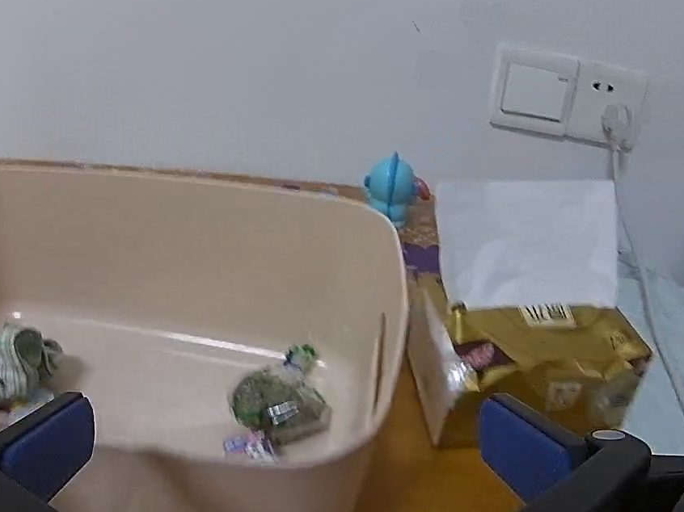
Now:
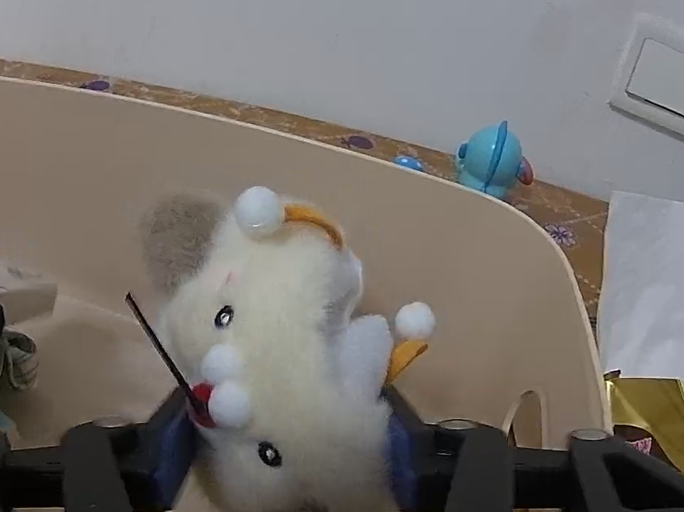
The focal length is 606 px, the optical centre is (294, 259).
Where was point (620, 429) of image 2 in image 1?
[465, 344]
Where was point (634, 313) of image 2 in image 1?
[475, 265]
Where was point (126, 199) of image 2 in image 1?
[113, 241]
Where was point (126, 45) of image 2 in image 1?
[94, 136]
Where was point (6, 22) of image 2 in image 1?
out of view
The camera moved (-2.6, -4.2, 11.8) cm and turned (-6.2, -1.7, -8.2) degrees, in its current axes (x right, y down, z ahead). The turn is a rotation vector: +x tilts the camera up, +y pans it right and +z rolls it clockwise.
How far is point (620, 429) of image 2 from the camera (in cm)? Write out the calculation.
Match in image 1: (465, 344)
Lens distortion: too large to triangulate
Estimated depth ≈ 20.4 cm
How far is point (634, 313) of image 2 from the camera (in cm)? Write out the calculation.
Match in image 1: (475, 265)
Lens distortion: too large to triangulate
Estimated depth ≈ 23.0 cm
